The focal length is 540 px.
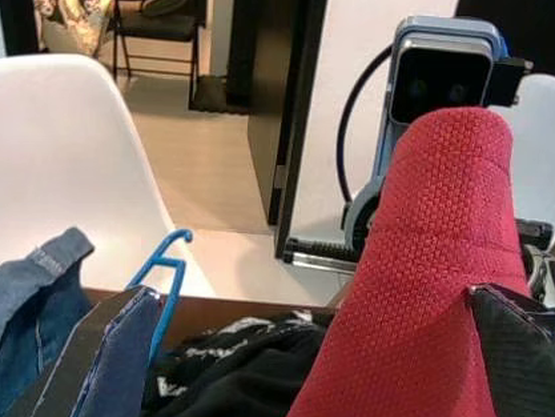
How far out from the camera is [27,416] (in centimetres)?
7.0

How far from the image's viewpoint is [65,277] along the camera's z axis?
45.0 centimetres

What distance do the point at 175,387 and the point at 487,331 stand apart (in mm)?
279

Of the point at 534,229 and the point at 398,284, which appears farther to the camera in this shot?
the point at 534,229

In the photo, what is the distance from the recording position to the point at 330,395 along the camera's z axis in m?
0.11

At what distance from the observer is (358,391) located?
0.368ft

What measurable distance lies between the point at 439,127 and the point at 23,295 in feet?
1.23

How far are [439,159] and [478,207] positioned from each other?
1.5 centimetres

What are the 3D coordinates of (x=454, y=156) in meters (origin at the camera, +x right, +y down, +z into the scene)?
(0.042, -0.012, 0.128)

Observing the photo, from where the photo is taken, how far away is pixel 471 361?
0.11m

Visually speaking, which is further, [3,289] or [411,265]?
[3,289]

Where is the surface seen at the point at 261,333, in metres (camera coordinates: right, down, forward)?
(-0.011, 0.086, 0.368)

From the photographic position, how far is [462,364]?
111mm

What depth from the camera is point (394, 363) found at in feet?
0.37

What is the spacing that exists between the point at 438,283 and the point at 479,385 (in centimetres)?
2.3

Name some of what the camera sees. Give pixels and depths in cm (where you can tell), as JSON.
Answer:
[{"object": "red cloth", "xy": [417, 340], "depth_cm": 11.2}, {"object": "blue hanger", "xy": [173, 292]}]

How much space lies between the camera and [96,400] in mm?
75

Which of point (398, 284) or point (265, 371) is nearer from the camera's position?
point (398, 284)
